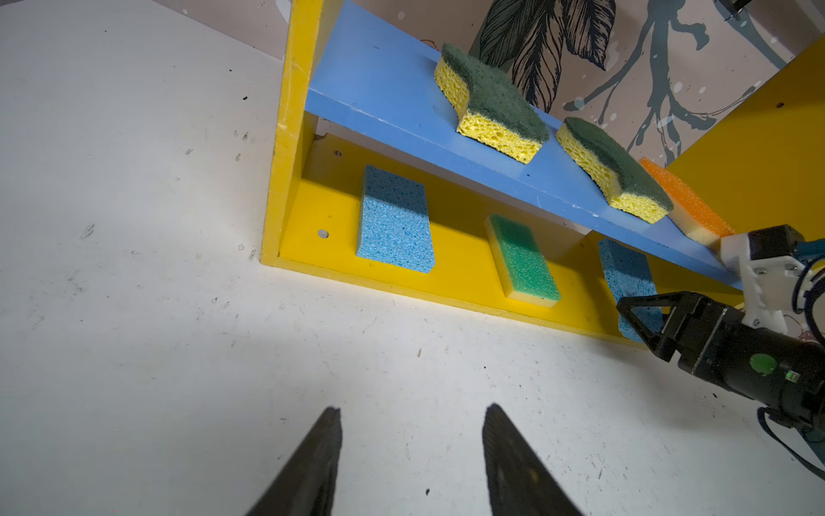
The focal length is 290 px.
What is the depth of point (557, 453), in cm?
24.9
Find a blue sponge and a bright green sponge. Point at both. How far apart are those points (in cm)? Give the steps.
Blue sponge: at (625, 272), depth ≈ 36.8 cm
Bright green sponge: at (522, 259), depth ≈ 34.8 cm
Difference in the image plane ≈ 14.0 cm
Depth difference = 36.8 − 34.8 = 2.0 cm
Straight-line distance = √(difference in the image plane² + depth difference²) = √(14.0² + 2.0²) = 14.1 cm
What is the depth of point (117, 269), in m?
0.189
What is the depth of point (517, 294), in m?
0.320
